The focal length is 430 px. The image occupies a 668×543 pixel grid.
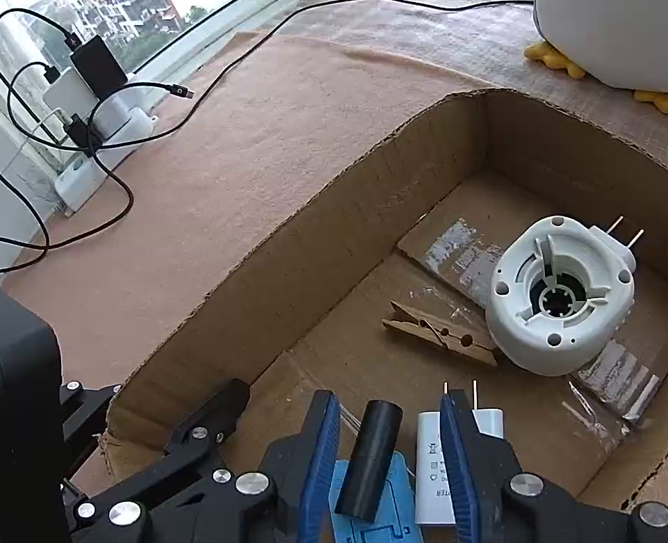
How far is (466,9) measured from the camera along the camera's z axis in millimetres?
374

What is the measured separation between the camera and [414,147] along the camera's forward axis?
21.1 centimetres

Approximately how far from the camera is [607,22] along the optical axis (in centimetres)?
22.0

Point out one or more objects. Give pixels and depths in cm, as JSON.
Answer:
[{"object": "white charger", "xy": [432, 477], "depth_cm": 14.8}, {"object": "black cylinder", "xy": [370, 460], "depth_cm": 15.6}, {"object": "wooden clothespin", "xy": [439, 335], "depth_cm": 19.2}]

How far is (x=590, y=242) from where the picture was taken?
0.464 ft

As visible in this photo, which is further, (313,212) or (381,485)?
(313,212)

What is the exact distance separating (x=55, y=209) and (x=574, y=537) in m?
0.501

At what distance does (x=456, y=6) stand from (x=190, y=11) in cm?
33.5

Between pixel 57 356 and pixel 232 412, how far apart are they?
4.78 inches

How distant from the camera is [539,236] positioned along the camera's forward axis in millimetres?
153

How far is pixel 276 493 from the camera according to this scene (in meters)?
0.077

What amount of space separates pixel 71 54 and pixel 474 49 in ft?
1.328

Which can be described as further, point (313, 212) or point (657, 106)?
point (657, 106)

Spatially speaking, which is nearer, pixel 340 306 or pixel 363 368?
pixel 363 368

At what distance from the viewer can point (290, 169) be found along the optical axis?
1.005 ft

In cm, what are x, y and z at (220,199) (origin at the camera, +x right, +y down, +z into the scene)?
(-8.7, -5.5, 31.5)

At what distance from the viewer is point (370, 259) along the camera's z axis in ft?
0.764

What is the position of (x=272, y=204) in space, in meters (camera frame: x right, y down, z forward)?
(-0.043, -0.046, 0.293)
